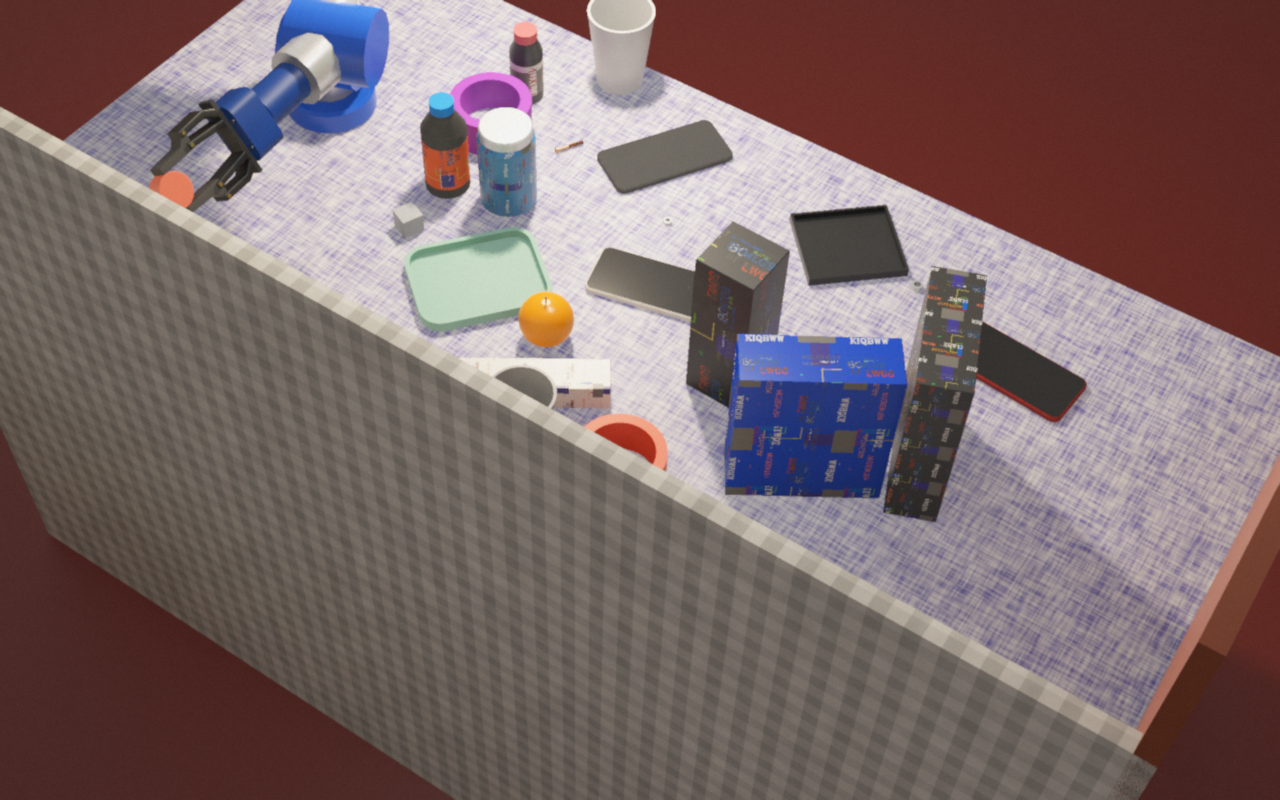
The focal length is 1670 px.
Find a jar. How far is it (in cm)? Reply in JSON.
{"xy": [507, 162], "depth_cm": 196.0}
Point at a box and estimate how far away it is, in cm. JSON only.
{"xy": [813, 415], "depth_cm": 168.2}
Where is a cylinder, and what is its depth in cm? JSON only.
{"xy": [174, 187], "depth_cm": 169.8}
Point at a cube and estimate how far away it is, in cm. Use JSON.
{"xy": [408, 220], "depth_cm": 199.4}
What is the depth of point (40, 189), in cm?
169.0
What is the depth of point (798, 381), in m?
1.64
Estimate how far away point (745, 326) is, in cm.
174.8
